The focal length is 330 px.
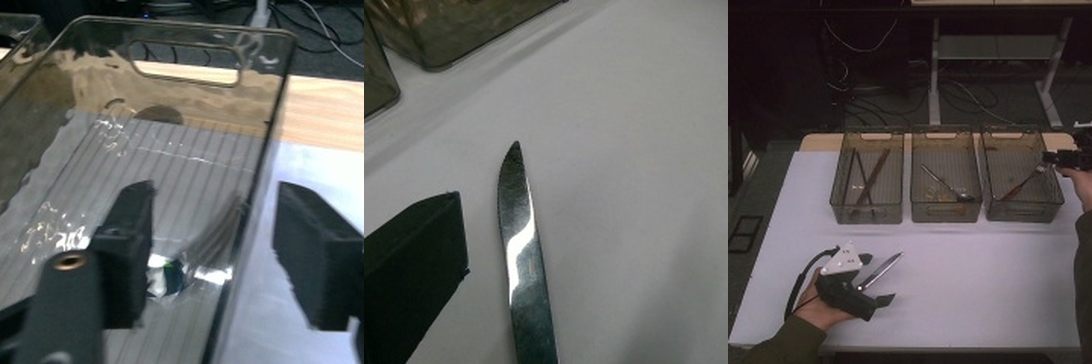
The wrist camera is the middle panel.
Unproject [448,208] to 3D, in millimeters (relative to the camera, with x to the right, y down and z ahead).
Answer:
(-23, 6, 84)

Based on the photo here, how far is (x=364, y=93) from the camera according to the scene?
0.591 feet

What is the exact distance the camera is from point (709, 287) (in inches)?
4.97

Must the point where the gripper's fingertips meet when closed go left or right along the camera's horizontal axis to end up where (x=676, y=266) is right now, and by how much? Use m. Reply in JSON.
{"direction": "right", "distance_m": 0.029}

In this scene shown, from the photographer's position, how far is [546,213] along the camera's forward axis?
0.151 metres

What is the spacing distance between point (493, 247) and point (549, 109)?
0.298 ft

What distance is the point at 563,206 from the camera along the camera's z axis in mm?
153

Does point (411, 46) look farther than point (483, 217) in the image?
Yes

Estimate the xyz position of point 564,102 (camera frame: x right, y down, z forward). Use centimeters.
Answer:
(1.2, -4.8, 19.9)

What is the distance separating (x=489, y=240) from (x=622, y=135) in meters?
0.091

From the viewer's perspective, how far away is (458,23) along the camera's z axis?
207mm

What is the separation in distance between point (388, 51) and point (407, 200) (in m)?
0.123

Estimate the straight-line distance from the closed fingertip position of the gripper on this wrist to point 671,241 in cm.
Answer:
4.5

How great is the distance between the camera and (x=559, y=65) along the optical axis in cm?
22.1

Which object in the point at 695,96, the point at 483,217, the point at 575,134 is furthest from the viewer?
the point at 695,96

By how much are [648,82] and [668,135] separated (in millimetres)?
50

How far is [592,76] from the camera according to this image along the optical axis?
21.5 cm

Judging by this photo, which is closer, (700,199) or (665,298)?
(665,298)

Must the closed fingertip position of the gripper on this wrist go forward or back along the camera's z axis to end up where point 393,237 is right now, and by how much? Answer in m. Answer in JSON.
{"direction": "back", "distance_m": 0.039}

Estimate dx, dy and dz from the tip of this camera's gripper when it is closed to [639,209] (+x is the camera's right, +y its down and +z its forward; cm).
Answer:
(1.7, 0.6, 3.9)

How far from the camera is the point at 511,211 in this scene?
5.81 inches

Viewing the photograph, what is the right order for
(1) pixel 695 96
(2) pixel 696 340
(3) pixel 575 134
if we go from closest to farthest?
1. (2) pixel 696 340
2. (3) pixel 575 134
3. (1) pixel 695 96

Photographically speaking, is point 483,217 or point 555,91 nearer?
point 483,217

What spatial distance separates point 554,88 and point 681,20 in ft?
0.484

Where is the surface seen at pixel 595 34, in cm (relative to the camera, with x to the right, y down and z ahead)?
(3.8, -11.3, 24.8)

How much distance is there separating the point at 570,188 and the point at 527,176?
0.022 m

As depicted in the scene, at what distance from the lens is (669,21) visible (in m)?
0.263
